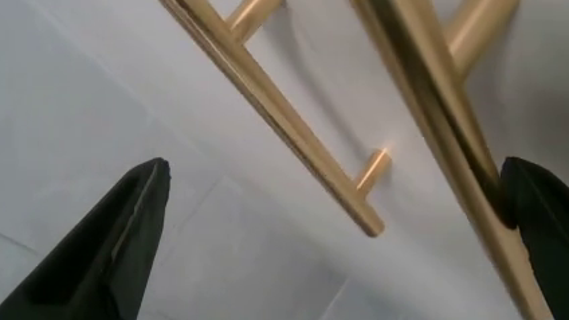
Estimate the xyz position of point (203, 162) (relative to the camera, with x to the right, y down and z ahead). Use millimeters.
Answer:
(-106, 3, 584)

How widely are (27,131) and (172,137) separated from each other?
5.97 inches

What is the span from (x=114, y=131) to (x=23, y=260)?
0.579 ft

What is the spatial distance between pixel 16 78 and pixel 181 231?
269 mm

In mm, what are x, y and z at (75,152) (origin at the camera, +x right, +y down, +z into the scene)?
(-228, -8, 491)

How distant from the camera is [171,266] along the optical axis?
605 mm

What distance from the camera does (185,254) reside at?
0.614 m

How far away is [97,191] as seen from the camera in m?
0.523

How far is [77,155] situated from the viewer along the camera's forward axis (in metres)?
0.492

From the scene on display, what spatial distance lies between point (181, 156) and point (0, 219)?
20.4 cm

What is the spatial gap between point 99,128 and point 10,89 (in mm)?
90

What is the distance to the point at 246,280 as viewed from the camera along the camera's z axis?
686 mm

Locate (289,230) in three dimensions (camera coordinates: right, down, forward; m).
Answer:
(0.008, 0.114, 0.704)

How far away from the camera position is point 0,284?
1.604ft

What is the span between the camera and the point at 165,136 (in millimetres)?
537

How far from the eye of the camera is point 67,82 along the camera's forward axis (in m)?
0.460

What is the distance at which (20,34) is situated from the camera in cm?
42.6
